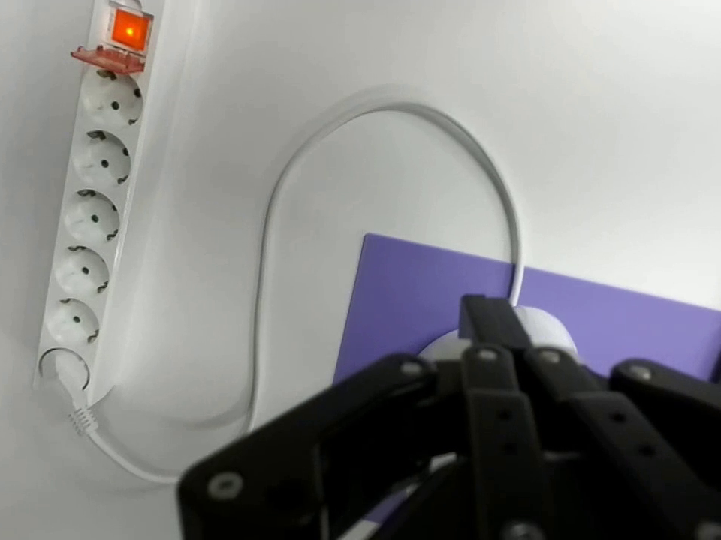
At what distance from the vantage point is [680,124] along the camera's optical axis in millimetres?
377

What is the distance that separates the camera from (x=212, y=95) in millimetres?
406

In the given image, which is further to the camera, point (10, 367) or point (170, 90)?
point (10, 367)

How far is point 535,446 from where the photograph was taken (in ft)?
0.291

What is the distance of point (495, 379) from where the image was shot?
116 millimetres

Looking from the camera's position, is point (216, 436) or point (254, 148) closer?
point (254, 148)

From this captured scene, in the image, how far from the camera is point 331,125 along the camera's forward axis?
0.400 m

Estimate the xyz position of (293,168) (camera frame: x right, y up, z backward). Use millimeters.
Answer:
(-49, 75, -411)

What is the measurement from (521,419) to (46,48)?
443 mm

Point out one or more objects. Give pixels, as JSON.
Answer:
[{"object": "kettle", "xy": [545, 327]}]

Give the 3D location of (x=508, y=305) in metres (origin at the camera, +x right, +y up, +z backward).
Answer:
(0.043, -0.010, -0.158)

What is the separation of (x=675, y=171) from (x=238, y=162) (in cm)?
31.8

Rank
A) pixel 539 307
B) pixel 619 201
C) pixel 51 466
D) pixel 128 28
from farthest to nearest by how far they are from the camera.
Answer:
pixel 51 466
pixel 539 307
pixel 619 201
pixel 128 28

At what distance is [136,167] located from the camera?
0.386m

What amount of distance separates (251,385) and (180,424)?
7.6cm

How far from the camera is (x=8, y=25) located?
40.6cm

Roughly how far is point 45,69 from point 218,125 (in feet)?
0.426

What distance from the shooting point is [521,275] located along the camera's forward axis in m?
0.412
